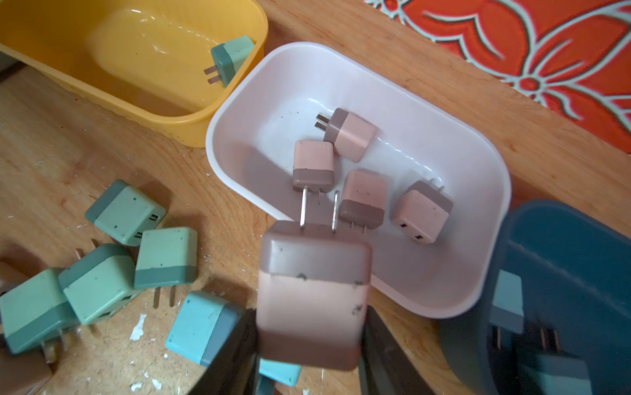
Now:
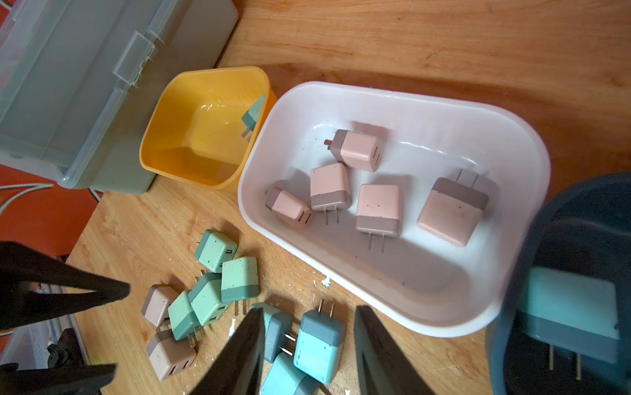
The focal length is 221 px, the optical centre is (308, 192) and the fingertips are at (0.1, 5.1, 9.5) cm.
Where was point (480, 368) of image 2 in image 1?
[427, 348]
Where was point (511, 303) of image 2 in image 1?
[487, 290]
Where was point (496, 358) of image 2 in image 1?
[483, 332]
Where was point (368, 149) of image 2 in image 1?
[367, 137]
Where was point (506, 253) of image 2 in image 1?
[478, 250]
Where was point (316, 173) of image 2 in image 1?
[304, 146]
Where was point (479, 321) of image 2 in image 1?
[465, 304]
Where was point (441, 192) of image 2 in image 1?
[421, 193]
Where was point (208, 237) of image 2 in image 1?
[120, 192]
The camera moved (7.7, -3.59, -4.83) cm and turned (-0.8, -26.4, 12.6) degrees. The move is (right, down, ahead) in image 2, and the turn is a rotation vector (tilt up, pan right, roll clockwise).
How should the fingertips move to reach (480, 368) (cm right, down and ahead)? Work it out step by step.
In image 1: (427, 348)
Lens distortion: small
With the camera's turn undone = (427, 348) rotated by (0.8, 26.4, -12.6) degrees = (679, 372)
Parallax in x = 679 - 480 = 199 px
Pixels from centre = 679 - 308 = 371 px
Depth = (focal length * move right - pixels from centre * move ahead) / parallax = (221 * 7.7 - 371 * (-4.83)) / 199 = (1701.7 - (-1791.93)) / 199 = 3493.63 / 199 = 17.6 cm
Right of the camera: about 13.7 cm
Down from the camera: about 13.1 cm
Offset = (right, down, depth) - fingertips = (13.7, 13.1, 17.6) - (0.1, 5.1, 9.5) = (13.6, 8.0, 8.1) cm
Would the fingertips close on that exact spot? no
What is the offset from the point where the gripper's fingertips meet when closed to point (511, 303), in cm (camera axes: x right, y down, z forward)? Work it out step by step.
In image 1: (487, 290)
Lens distortion: small
With the camera's turn undone = (487, 290) rotated by (0.8, 26.4, -12.6) degrees = (834, 278)
Parallax in x = 834 - 511 = 323 px
Pixels from centre = 834 - 308 = 526 px
Depth = (focal length * move right - pixels from centre * move ahead) / parallax = (221 * 7.7 - 526 * (-4.83)) / 323 = (1701.7 - (-2540.58)) / 323 = 4242.28 / 323 = 13.1 cm
Right of the camera: about 12.0 cm
Down from the camera: about 6.1 cm
Offset = (right, down, depth) - fingertips = (12.0, 6.1, 13.1) - (0.1, 5.1, 9.5) = (11.9, 1.0, 3.6) cm
Would the fingertips close on that exact spot? no
